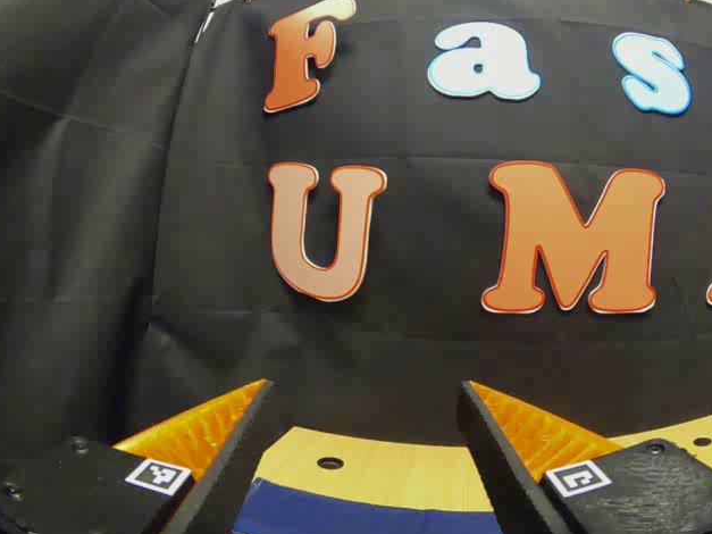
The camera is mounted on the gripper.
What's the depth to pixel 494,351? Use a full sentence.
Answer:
Relative to the camera, pixel 494,351 sits at a depth of 27.5 inches.
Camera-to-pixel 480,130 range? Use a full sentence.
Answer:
In camera coordinates, pixel 480,130 has a depth of 25.8 inches.
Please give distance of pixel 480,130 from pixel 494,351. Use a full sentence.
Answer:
A straight line from pixel 480,130 to pixel 494,351 would be 20.4 inches long.
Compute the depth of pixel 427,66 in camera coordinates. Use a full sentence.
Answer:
The estimated depth of pixel 427,66 from the camera is 26.5 inches.
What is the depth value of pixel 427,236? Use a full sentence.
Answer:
The distance between the camera and pixel 427,236 comes out to 28.0 inches.
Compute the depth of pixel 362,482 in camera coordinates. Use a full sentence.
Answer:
Looking through the camera, pixel 362,482 is about 24.9 inches away.
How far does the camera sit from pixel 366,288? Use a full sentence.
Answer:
The camera is separated from pixel 366,288 by 30.0 inches.
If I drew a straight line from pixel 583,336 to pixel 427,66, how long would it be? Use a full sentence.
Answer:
As the crow flies, pixel 583,336 to pixel 427,66 is 29.4 inches.
